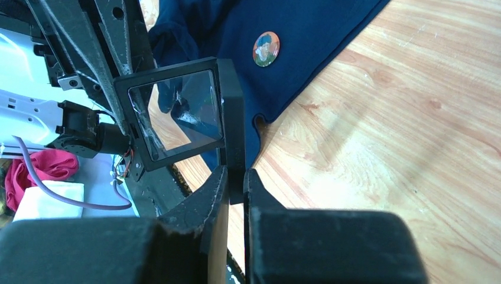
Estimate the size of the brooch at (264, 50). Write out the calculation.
True size ~ 4.4 cm
Edge pixels: (260, 66), (271, 32)
Size in pixels = sqrt((271 - 260)**2 + (66 - 32)**2) = 36 px
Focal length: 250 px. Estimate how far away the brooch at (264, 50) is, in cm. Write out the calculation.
Distance from the camera = focal length * true size / size in pixels = 250 * 4.4 / 36 = 30.6 cm
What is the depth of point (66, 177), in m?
0.674
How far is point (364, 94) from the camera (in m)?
0.238
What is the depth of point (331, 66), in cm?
26.4
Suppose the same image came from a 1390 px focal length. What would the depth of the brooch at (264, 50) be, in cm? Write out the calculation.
Distance from the camera = focal length * true size / size in pixels = 1390 * 4.4 / 36 = 169.9 cm
